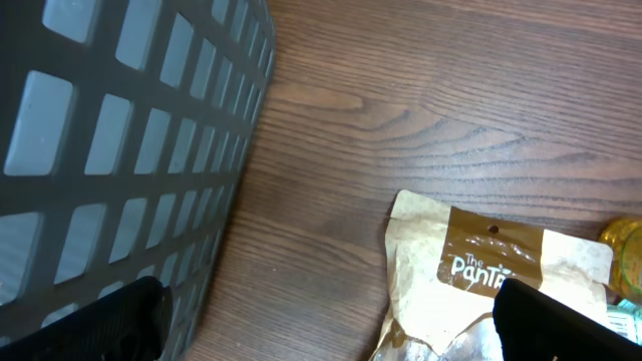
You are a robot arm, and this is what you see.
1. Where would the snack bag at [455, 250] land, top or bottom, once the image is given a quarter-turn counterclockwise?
top
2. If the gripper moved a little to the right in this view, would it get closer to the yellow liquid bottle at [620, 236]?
yes
